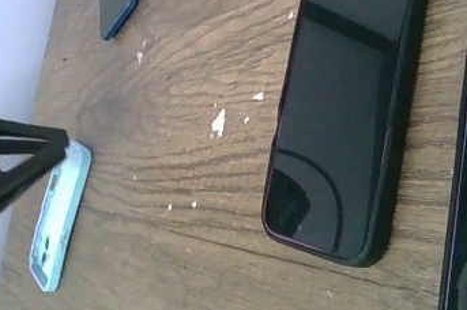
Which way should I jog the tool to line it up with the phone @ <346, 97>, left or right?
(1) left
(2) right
2
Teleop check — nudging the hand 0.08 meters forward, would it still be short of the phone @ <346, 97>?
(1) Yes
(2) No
1
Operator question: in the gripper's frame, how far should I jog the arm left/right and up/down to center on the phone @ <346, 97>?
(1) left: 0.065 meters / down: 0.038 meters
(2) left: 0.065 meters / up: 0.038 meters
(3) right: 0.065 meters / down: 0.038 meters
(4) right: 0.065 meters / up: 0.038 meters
3
